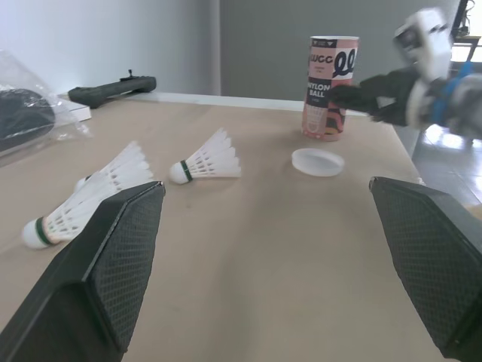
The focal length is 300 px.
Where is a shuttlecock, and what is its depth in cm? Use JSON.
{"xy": [65, 222], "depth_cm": 23.8}
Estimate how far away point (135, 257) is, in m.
0.073
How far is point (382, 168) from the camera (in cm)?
37.9
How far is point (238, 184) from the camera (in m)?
0.337
